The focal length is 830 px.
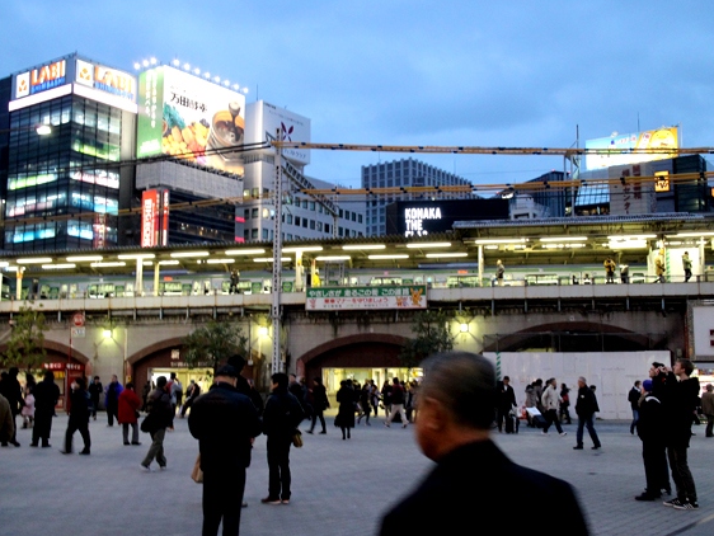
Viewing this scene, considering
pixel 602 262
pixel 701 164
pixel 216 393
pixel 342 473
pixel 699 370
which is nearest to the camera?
pixel 216 393

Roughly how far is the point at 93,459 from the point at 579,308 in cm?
2536

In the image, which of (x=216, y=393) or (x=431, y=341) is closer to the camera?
(x=216, y=393)

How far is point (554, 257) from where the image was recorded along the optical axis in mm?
43799

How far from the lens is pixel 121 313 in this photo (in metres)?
42.0

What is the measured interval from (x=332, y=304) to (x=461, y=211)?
26608 millimetres

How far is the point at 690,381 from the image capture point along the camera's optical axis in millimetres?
10505

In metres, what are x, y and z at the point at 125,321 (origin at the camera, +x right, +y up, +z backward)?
(-11.76, -2.74, -41.87)

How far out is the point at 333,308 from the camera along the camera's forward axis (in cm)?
3779

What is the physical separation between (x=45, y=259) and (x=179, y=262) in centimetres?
754

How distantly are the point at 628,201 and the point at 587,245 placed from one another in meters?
33.4

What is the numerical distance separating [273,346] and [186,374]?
26.6 ft

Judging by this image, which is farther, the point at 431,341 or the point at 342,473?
the point at 431,341

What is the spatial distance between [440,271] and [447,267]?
794 mm

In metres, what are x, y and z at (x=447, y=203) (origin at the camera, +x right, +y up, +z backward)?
(6.79, 4.80, -62.35)

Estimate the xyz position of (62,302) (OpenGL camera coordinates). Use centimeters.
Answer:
(-1517, -180, -4252)

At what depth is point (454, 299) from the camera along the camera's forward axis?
37156mm

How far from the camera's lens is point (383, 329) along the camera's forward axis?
3852 centimetres

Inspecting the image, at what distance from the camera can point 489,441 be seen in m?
2.43

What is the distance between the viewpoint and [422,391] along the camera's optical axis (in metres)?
2.57

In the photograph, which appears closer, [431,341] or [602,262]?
[431,341]

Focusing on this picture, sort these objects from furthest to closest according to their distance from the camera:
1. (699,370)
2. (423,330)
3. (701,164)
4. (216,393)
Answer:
(701,164) → (423,330) → (699,370) → (216,393)

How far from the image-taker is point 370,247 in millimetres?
39936
